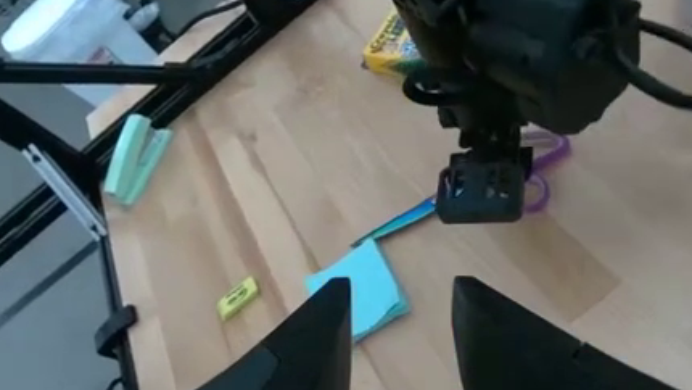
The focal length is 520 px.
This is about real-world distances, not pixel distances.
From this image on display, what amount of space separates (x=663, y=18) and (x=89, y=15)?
204.4 cm

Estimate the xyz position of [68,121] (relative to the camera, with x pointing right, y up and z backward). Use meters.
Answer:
(-1.453, 0.382, -2.728)

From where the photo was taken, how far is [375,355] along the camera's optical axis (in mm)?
430

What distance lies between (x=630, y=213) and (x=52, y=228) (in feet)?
8.274

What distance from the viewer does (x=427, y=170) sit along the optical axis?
50.0cm

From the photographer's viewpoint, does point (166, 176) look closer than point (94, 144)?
Yes

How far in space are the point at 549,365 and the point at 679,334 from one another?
33.9cm

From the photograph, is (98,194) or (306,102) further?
(98,194)

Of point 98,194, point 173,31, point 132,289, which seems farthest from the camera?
point 173,31

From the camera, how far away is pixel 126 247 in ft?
2.173

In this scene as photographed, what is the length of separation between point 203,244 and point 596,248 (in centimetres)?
40.9

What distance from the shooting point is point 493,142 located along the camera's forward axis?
1.147 ft

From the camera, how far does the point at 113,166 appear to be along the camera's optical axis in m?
0.690

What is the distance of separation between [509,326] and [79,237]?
2452 millimetres

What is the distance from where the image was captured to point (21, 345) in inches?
80.15

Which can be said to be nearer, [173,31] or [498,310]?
[498,310]

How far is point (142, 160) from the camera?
0.710 m

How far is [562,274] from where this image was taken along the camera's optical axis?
39.2 cm

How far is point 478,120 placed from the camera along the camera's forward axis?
34.4cm

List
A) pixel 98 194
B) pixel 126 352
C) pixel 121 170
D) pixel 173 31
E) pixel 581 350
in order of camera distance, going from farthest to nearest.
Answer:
pixel 173 31
pixel 98 194
pixel 121 170
pixel 126 352
pixel 581 350

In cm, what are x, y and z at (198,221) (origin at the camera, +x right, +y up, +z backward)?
(-17.5, -3.2, -62.0)

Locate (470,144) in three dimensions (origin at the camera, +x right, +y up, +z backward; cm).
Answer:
(8.6, 3.5, -35.9)

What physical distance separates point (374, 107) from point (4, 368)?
7.007 feet
